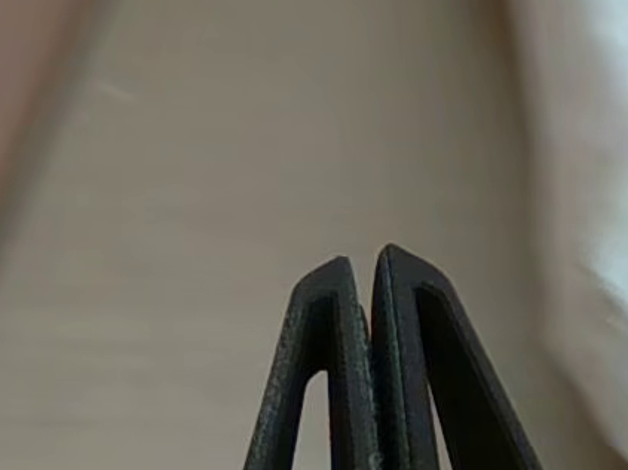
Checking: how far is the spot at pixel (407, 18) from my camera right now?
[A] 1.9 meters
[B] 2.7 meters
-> A
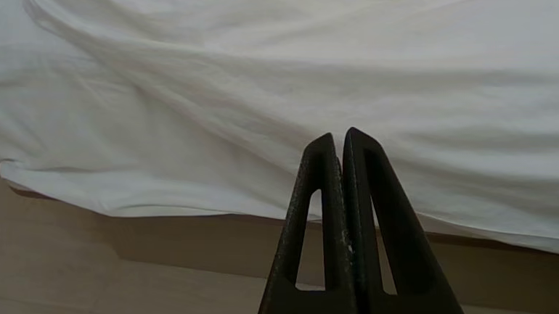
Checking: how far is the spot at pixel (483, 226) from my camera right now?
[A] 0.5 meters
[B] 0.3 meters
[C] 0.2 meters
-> A
